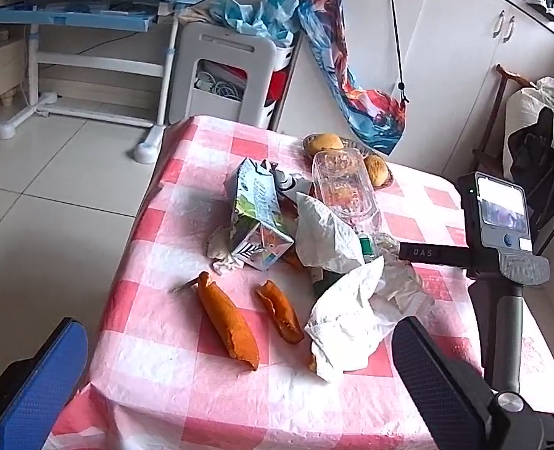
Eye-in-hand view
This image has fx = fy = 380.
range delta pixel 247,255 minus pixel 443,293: -6.8 cm
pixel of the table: 172,386
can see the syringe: No
